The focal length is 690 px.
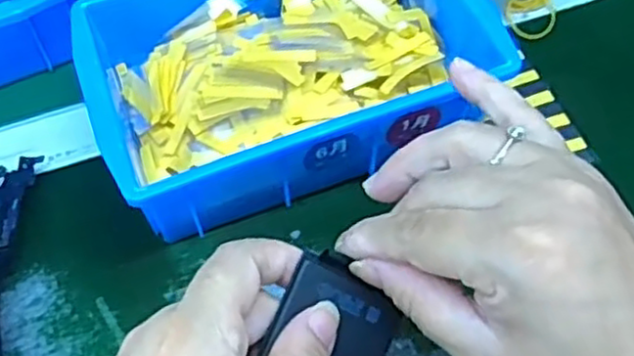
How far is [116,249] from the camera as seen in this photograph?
0.354 m

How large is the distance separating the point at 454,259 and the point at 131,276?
19.2cm

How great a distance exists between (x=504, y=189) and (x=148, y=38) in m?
0.256

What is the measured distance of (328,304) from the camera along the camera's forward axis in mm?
247

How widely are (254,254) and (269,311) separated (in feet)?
0.081

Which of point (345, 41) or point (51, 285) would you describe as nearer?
point (51, 285)

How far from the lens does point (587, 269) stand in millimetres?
198

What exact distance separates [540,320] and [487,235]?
1.06 inches

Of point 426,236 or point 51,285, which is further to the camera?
point 51,285

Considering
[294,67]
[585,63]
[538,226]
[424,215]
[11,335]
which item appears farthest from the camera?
[585,63]

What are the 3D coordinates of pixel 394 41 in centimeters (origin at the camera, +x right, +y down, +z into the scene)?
(4.2, -7.5, 38.0)

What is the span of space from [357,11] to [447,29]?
0.172 feet

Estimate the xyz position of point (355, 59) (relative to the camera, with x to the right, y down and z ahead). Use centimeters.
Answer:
(2.0, -6.4, 37.4)

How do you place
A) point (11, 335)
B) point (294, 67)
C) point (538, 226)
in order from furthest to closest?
point (294, 67) → point (11, 335) → point (538, 226)

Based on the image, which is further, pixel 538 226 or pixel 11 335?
pixel 11 335

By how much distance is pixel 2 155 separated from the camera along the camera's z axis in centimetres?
38.3

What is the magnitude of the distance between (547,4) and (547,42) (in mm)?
29

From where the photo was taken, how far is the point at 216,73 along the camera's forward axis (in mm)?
369

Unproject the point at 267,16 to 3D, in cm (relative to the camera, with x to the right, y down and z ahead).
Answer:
(-3.0, -9.7, 41.1)

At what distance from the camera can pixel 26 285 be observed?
1.125ft

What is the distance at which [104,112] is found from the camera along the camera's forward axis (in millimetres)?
323

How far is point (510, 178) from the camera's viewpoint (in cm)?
22.0

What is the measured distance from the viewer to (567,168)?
0.223 m
